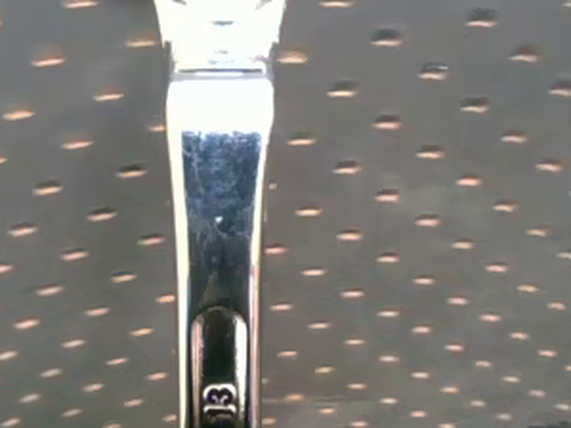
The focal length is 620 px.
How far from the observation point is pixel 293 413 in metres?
0.263

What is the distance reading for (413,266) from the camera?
0.741 ft

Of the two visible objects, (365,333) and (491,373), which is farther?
(491,373)

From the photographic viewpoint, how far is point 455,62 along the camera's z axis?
0.602ft

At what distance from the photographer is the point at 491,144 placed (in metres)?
0.202

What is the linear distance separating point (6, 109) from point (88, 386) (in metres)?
0.119

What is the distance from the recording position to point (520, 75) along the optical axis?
190 millimetres

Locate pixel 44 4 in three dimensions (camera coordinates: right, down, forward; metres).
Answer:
(-0.061, -0.053, 0.153)

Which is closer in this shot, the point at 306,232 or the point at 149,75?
the point at 149,75

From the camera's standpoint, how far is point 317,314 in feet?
0.759

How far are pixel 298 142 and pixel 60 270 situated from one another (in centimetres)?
8.9

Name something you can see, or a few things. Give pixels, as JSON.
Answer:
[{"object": "shiny combination wrench", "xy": [220, 245]}]

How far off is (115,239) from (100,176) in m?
0.024

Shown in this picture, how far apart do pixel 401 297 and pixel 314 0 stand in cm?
11.4

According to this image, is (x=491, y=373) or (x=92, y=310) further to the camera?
(x=491, y=373)

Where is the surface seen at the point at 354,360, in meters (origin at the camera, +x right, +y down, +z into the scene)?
(0.027, 0.058, 0.249)

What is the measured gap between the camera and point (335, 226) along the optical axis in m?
0.209

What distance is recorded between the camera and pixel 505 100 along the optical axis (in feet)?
0.635
